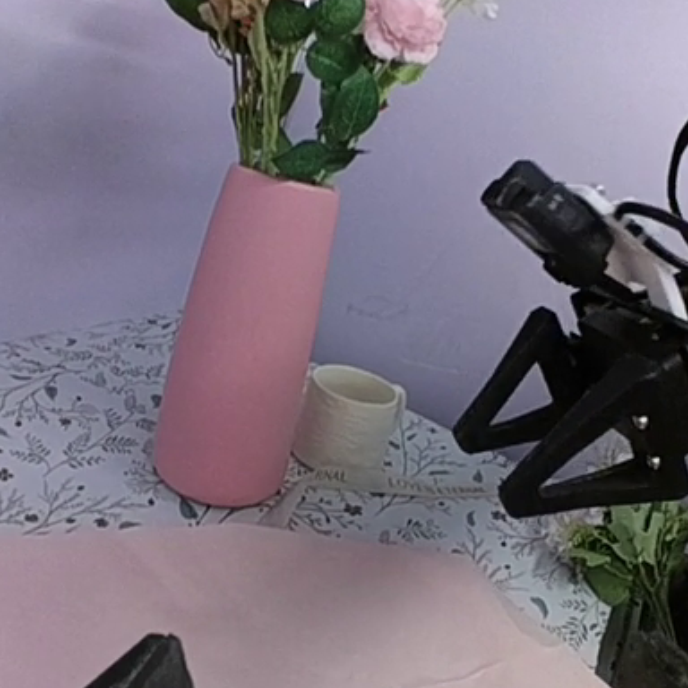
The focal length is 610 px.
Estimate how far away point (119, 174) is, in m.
0.678
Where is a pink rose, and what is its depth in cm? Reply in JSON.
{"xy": [405, 22], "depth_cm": 35.9}
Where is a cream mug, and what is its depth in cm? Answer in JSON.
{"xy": [350, 411], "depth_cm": 57.1}
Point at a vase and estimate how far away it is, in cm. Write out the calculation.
Position in the image: (242, 348)
Endpoints: (180, 326), (310, 352)
Size in the image = sqrt((310 - 180)^2 + (352 - 326)^2) = 133 px
True size: about 10.4 cm
Distance from the camera = focal length * true size / size in the image = 610 * 10.4 / 133 = 47.7 cm
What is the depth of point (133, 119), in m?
0.657
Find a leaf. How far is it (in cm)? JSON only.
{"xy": [339, 11], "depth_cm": 33.6}
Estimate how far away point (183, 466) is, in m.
0.470
